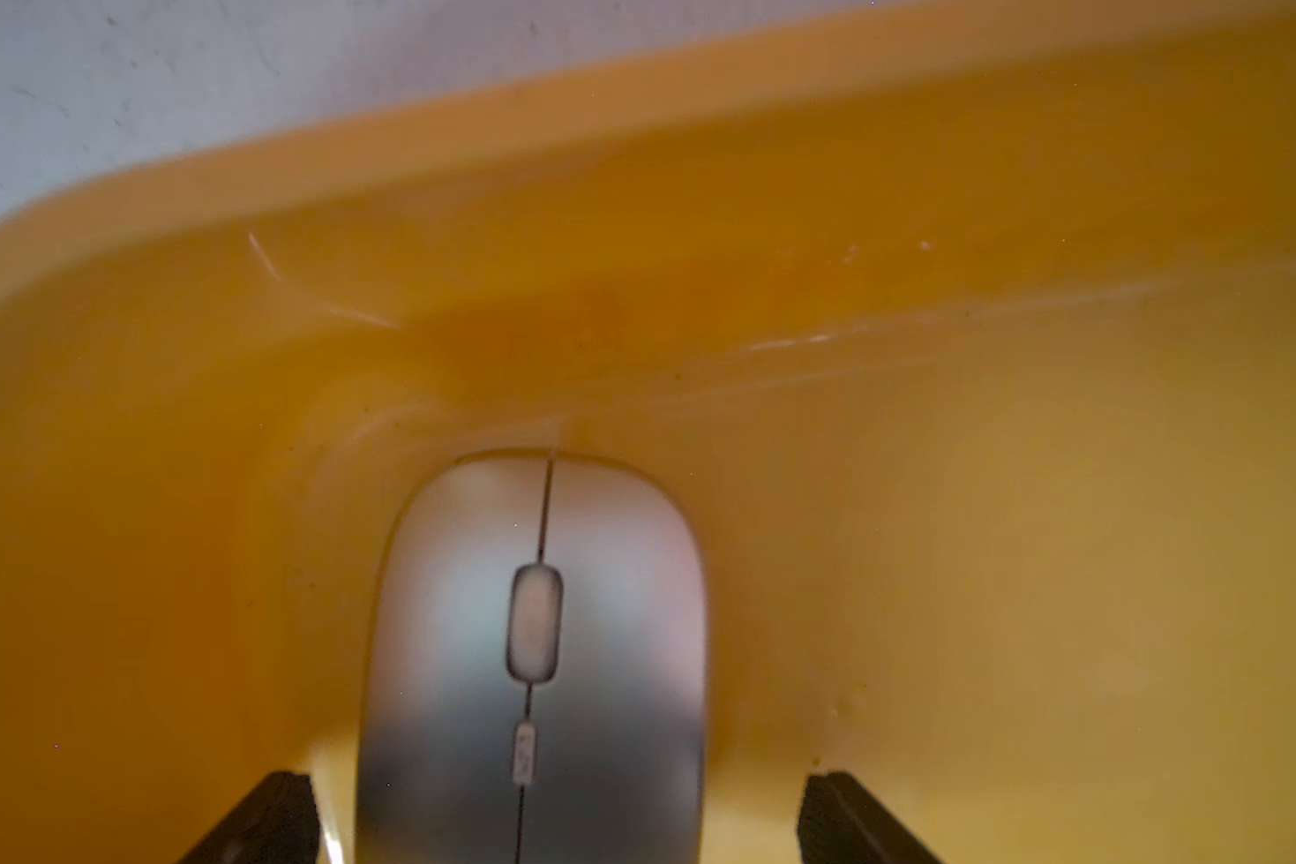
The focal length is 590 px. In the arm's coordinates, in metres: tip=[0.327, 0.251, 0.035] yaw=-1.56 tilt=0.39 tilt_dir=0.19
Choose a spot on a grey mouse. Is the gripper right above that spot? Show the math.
Grey mouse: at (530, 756)
Spot straight below the gripper: (579, 810)
Offset right in the image ≈ -0.007 m
Offset up in the image ≈ 0.009 m
Image right, in the arm's axes = (cos(yaw), sin(yaw)) = (cos(-1.56), sin(-1.56)) = (0.011, -1.000)
Image up, in the arm's axes = (-sin(yaw), cos(yaw)) = (1.000, 0.011)
Move = offset right · image right + offset up · image up = -0.007 · (0.011, -1.000) + 0.009 · (1.000, 0.011) = (0.009, 0.007) m
Target = tip + move = (0.327, 0.251) + (0.009, 0.007) = (0.336, 0.258) m
Distance to move = √(0.009² + 0.007²) = 0.011 m
Lined up (within 0.02 m)? 0.011 < 0.02, so yes
